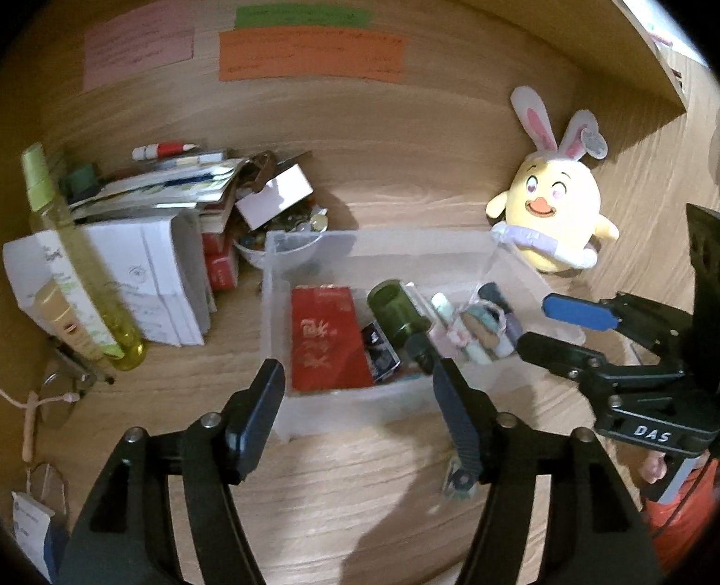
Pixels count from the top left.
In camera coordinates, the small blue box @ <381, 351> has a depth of 232 millimetres.
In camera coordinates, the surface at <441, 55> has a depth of 248 millimetres.
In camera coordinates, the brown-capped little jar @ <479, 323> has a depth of 259 millimetres.
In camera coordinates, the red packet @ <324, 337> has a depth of 221 millimetres.
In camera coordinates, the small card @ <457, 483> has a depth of 169 millimetres.
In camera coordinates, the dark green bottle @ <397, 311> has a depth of 238 millimetres.
